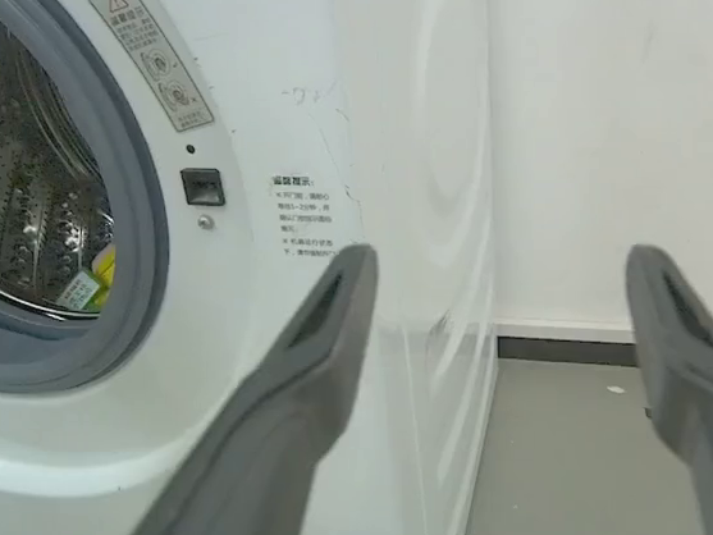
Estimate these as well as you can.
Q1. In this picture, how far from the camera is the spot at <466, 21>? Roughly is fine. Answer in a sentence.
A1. Looking through the camera, the spot at <466, 21> is about 59 centimetres away.

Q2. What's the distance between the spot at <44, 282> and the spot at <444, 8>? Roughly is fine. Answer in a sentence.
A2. Between the spot at <44, 282> and the spot at <444, 8>, the distance is 46 centimetres.

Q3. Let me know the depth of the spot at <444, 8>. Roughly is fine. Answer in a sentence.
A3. The image puts the spot at <444, 8> at a depth of 50 centimetres.

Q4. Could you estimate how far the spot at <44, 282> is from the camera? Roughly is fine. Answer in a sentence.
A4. The estimated depth of the spot at <44, 282> from the camera is 67 centimetres.

